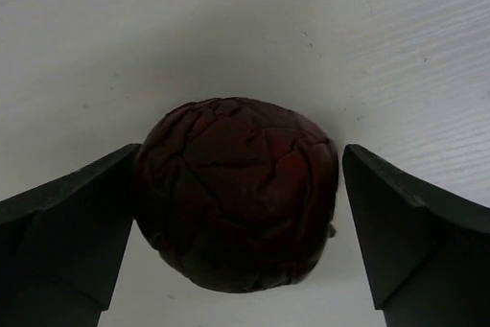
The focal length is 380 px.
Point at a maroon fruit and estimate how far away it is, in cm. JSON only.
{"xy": [235, 185], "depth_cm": 10.8}
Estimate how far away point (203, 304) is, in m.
0.190
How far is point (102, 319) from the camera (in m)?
0.200
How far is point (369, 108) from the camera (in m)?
0.151
